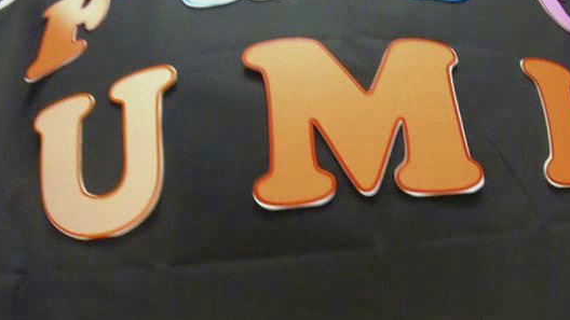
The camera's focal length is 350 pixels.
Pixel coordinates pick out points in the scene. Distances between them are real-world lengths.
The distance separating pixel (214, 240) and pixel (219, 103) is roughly 249 mm.
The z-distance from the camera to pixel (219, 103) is 552 mm.
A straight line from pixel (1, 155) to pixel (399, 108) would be 762 mm long.
